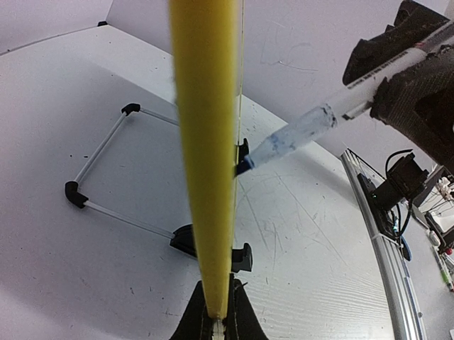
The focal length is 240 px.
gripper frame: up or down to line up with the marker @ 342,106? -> up
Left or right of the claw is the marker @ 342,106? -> right
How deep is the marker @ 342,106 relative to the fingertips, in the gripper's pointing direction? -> 8 millimeters
